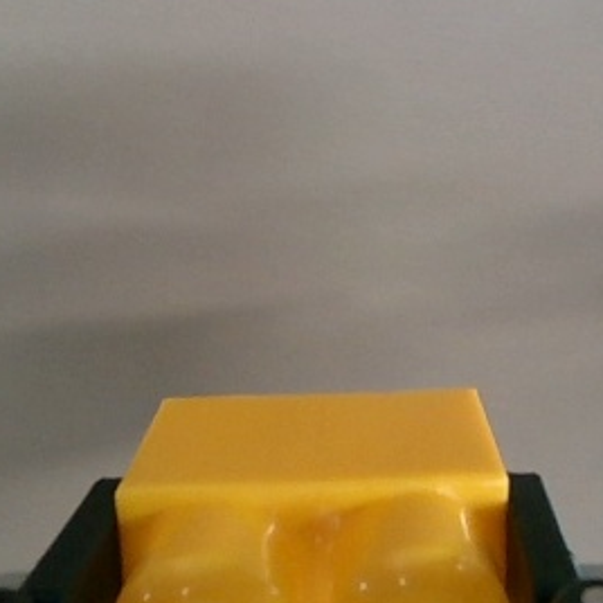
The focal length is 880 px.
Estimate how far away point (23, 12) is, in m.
0.26
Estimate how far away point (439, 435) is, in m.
0.15
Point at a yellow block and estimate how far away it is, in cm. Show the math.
Position in the image: (295, 523)
Edges: (124, 555), (502, 547)
Span in the image = √((502 − 124)² + (555 − 547)²) = 378 px
Actual span ≈ 6.0 cm
Depth = focal length × actual span / span in the image = 880 × 6.0 / 378 = 14.0 cm
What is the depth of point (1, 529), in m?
0.29
